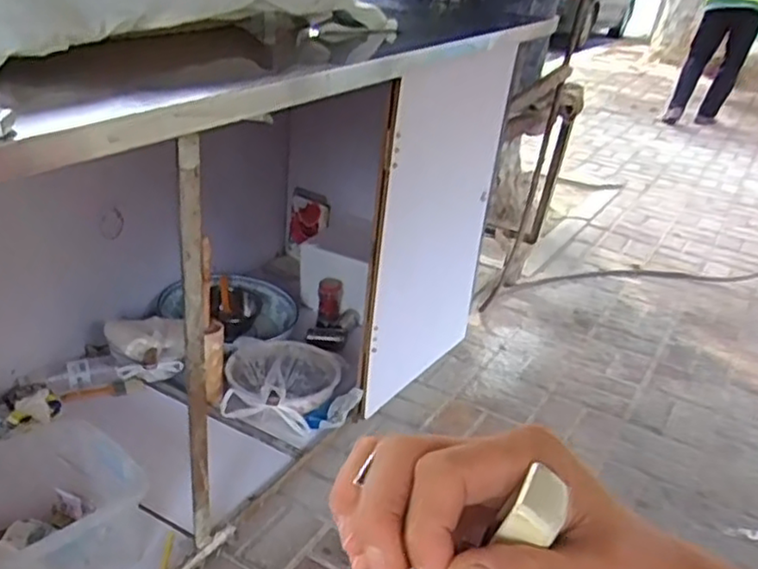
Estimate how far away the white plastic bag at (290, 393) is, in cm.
149.7
